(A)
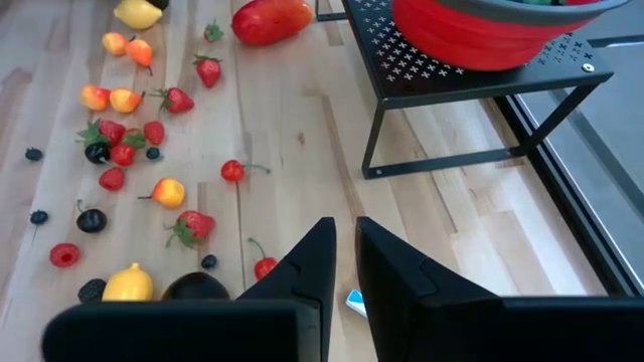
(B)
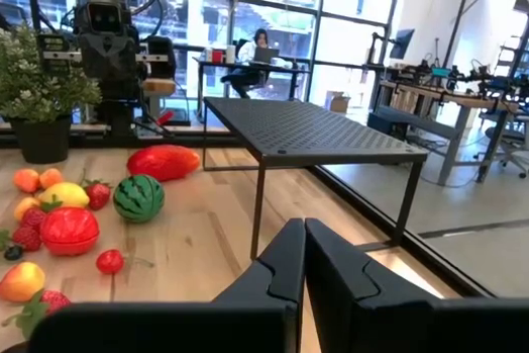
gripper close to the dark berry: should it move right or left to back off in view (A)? Right.
